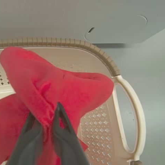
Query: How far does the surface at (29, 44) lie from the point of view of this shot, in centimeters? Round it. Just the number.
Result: 20
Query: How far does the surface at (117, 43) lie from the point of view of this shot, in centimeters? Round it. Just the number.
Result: 43
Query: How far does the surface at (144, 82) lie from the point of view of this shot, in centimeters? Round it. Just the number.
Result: 44
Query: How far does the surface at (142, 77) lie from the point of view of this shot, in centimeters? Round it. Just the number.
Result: 44
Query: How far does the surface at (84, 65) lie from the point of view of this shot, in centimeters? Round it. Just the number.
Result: 22
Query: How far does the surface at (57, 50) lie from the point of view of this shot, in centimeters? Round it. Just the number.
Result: 21
